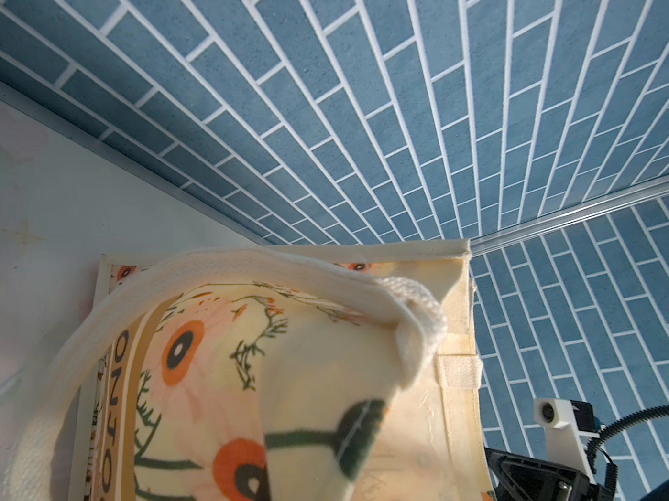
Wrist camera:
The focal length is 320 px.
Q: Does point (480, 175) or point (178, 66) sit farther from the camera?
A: point (480, 175)
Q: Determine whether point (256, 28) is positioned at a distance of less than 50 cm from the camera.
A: yes
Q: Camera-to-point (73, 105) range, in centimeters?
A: 31.7 cm
